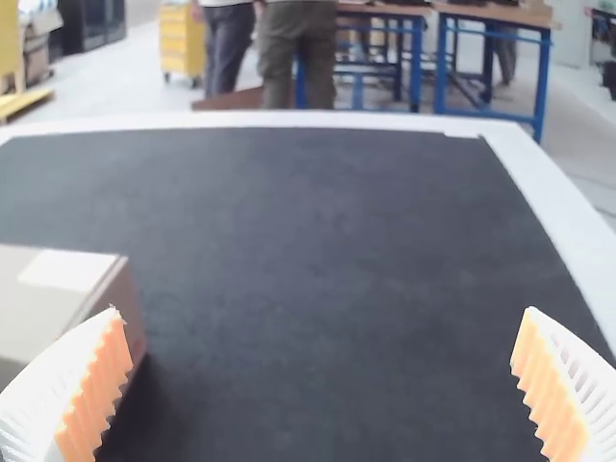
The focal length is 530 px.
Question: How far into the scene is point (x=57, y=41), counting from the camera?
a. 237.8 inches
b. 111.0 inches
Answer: a.

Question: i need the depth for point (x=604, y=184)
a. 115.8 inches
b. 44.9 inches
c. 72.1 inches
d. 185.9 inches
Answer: a.

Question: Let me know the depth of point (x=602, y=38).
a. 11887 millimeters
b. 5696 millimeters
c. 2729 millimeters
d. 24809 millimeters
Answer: b.

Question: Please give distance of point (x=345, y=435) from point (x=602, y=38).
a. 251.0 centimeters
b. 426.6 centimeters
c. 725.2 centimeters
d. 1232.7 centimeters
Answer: c.

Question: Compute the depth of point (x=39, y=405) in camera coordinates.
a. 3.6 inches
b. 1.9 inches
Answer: a.

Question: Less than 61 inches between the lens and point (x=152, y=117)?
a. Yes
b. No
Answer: a.

